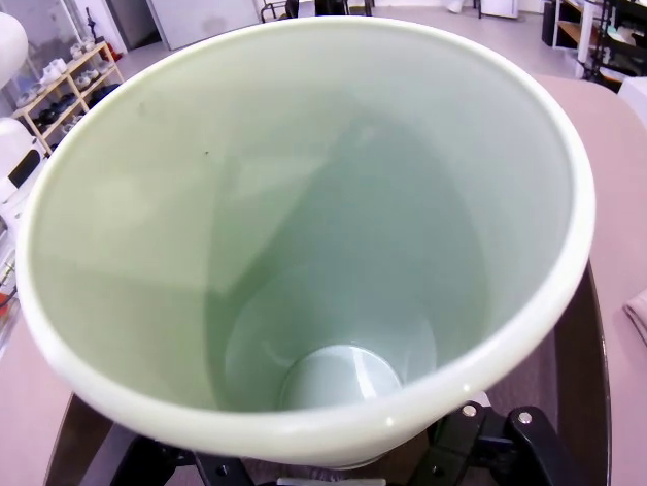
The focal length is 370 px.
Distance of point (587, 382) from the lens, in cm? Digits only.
14

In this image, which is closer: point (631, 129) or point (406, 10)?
point (631, 129)

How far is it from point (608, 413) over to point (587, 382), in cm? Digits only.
2

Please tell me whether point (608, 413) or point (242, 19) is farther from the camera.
point (242, 19)

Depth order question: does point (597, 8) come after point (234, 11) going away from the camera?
Nope.

